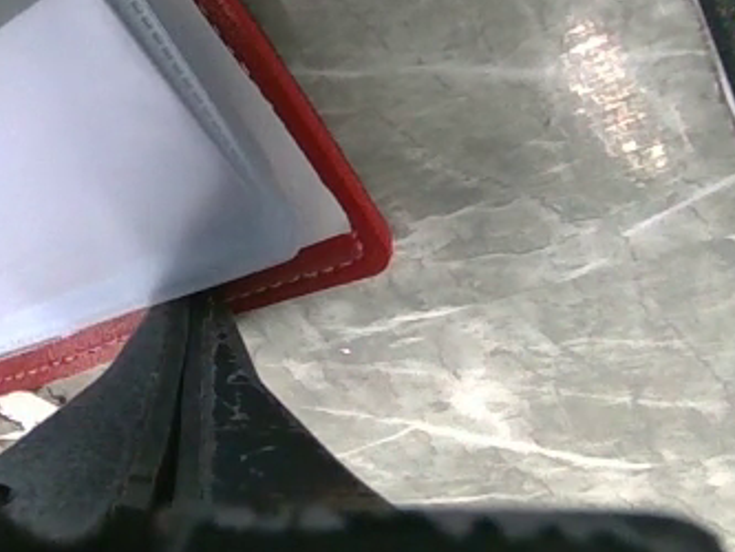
the surface at (76, 204) ↔ the surface at (263, 36) distance (millimetres): 35
camera range to the surface at (175, 36) (millimetres): 113
farther from camera (the surface at (76, 204) vs the surface at (680, 444)): surface at (680, 444)
depth at the surface at (592, 420) (millimetres): 157
the surface at (645, 535) distance from viewpoint (millimetres): 35
distance camera to the surface at (263, 36) (millimetres): 119
